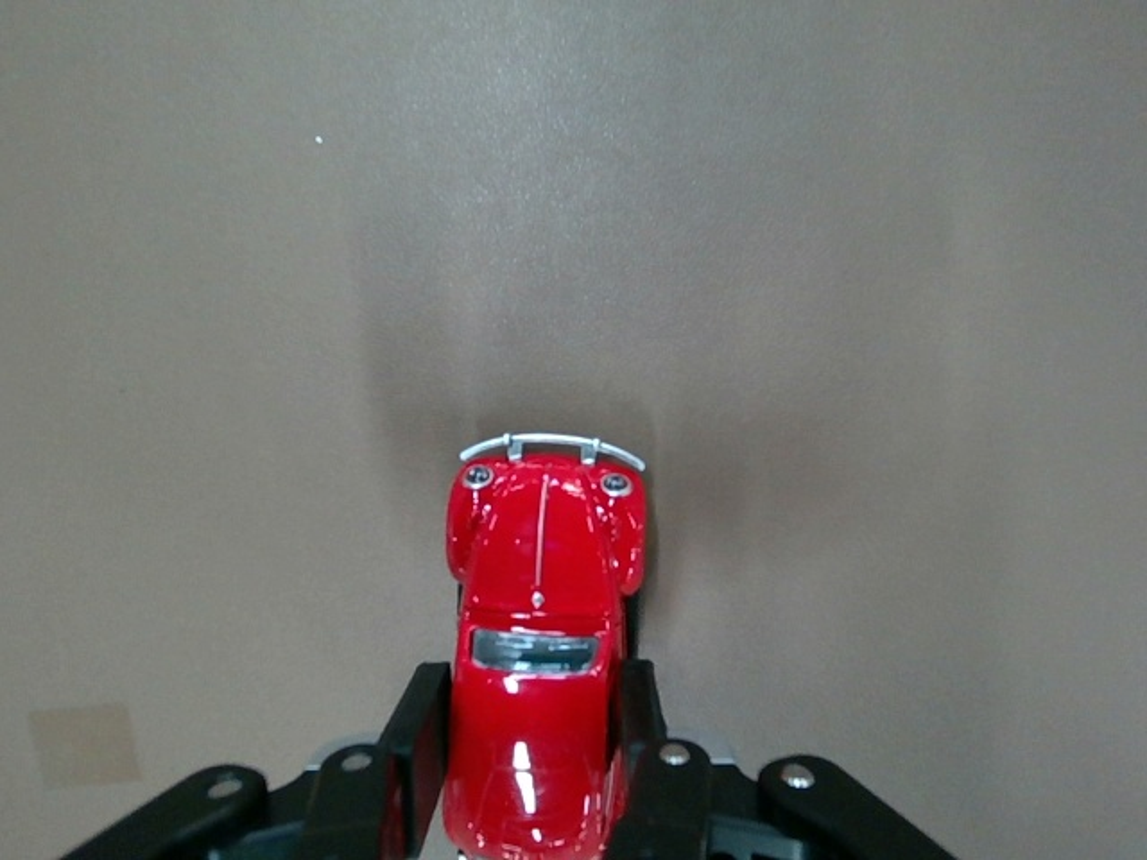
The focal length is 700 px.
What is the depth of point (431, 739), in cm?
13.8
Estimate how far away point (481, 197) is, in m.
0.16
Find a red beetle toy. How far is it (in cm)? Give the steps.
Pixel: (547, 520)
Opposite edges: (458, 645), (626, 648)
Span in the image = √((626 − 458)² + (648 − 645)²) = 168 px
Real span ≈ 3.5 cm
Depth = focal length × real span ÷ span in the image = 700 × 3.5 ÷ 168 = 14.6 cm
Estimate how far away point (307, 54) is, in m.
0.16
